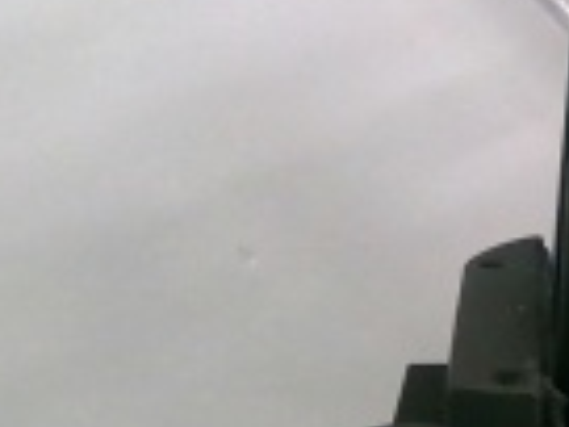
Between point <470, 48> and point <194, 274>, the one lying at greater depth is point <470, 48>.
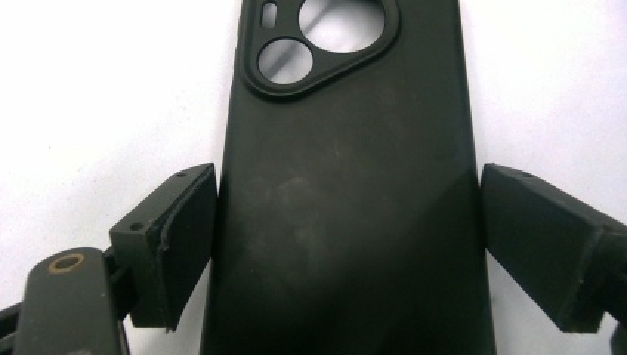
Between point <222, 299> and point <34, 95>, the one lying at greater depth is point <34, 95>.
